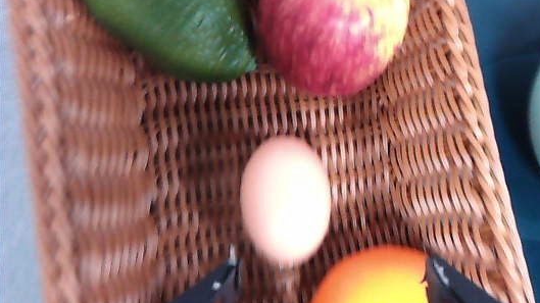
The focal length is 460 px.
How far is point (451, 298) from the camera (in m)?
0.10
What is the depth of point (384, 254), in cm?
21.7
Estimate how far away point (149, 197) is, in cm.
23.3
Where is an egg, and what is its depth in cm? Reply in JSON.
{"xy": [285, 183], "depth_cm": 21.2}
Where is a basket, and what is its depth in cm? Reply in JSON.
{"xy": [139, 152], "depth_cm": 23.1}
